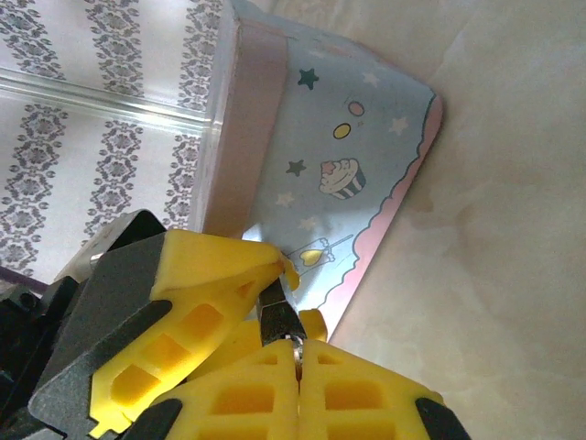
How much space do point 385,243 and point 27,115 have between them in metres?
0.760

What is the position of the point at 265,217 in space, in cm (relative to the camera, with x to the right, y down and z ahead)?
(-1.0, -0.2, 12.9)

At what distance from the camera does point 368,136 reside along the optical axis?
0.397 feet

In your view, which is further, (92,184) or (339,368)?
(92,184)

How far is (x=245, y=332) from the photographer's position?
115mm

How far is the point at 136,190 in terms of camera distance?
0.703 meters

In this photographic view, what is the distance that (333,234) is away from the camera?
0.141 meters

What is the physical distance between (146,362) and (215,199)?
5.4 cm

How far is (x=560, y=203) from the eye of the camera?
8.6cm

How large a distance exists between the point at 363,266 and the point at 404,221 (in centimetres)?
2.7

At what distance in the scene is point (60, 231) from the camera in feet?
2.113

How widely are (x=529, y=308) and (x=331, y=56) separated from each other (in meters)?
0.092

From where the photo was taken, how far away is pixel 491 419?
9.6 cm

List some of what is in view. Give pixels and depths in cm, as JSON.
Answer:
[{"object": "pale blue tin", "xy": [320, 156], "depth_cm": 12.1}, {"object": "padlock", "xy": [276, 311], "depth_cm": 10.6}]

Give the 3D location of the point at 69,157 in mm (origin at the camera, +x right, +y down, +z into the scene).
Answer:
(-421, -125, 671)

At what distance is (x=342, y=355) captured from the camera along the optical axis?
81 mm

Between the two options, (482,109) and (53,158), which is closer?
(482,109)

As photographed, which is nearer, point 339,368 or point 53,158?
point 339,368
